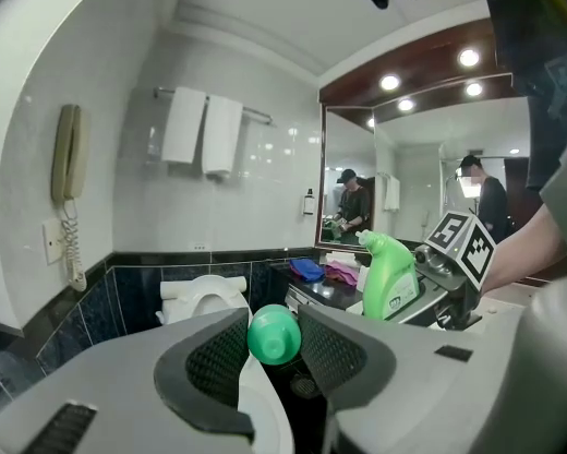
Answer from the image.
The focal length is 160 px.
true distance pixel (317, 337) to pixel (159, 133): 0.892 m.
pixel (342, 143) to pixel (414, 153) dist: 1.406 m.
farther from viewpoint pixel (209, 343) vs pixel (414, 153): Pixel (414, 153).
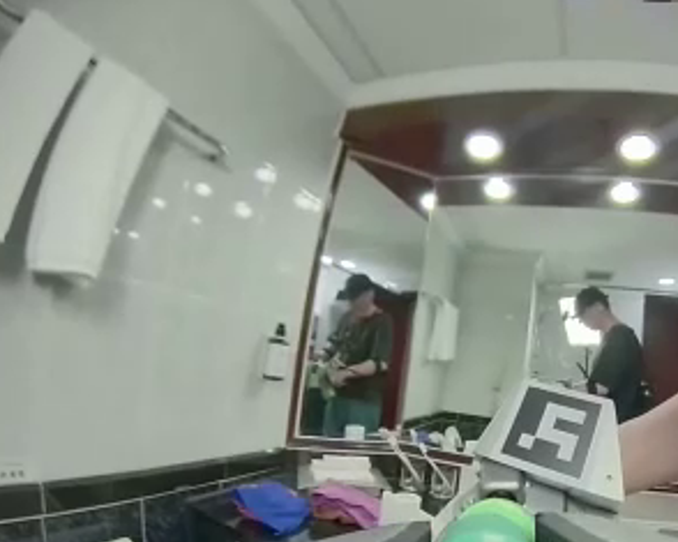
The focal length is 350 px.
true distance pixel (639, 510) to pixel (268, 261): 1.368 m.
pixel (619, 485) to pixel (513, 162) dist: 1.201 m.
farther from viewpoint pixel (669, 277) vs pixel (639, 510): Pixel (669, 277).
